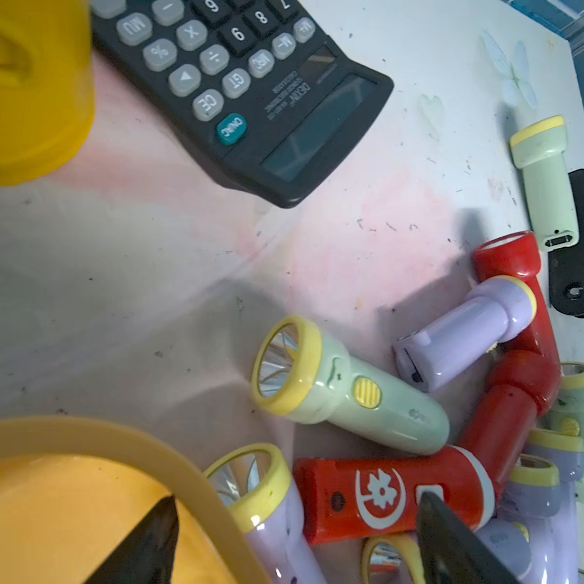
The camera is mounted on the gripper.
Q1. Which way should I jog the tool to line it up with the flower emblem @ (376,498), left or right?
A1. right

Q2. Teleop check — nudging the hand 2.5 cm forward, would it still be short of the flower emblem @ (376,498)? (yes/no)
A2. Yes.

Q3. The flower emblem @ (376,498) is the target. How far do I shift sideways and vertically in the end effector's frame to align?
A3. Right by 4.1 cm, then down by 6.8 cm.

